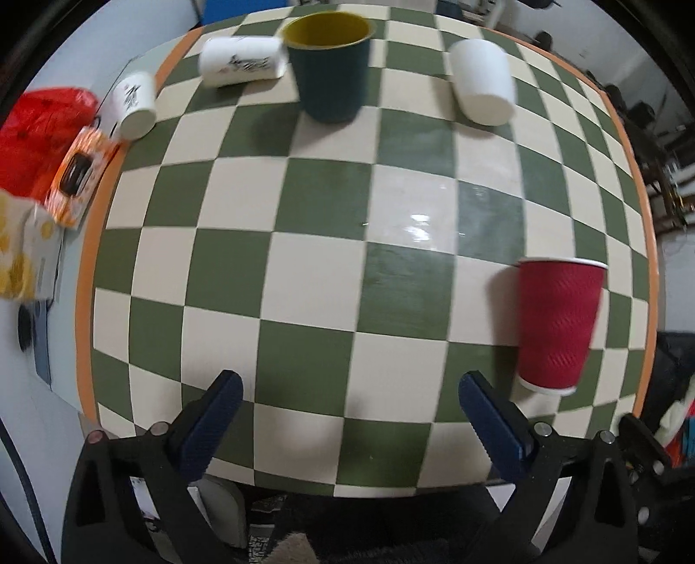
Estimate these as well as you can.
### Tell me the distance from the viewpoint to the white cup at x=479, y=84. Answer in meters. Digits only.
0.180

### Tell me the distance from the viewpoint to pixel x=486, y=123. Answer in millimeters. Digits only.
220

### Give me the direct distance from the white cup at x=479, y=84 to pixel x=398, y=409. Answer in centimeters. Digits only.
31.3

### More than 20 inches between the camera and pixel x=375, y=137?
No.

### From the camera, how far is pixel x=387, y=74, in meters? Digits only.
0.240

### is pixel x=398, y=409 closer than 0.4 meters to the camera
Yes.

